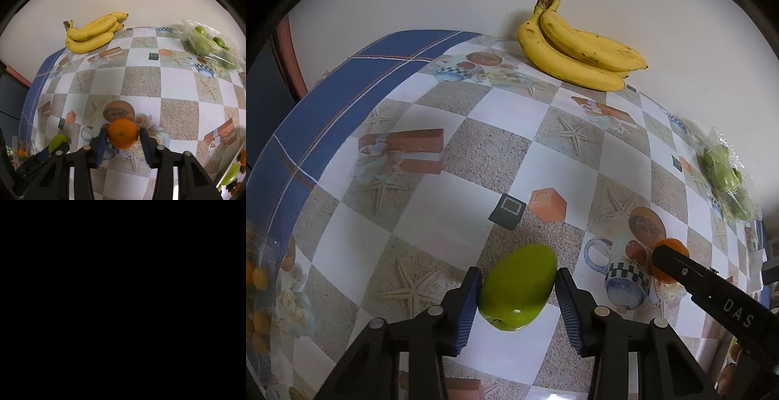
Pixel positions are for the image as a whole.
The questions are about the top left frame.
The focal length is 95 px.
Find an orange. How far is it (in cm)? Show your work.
Position in the image: (123, 135)
Edges: (107, 134), (138, 134)
Apparent size = 138 - 107 = 31 px
Actual size ≈ 3.7 cm
Distance = focal length × actual size / apparent size = 95 × 3.7 / 31 = 11.3 cm
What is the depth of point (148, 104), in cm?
13.8
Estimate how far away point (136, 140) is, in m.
0.110
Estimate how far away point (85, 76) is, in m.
0.195
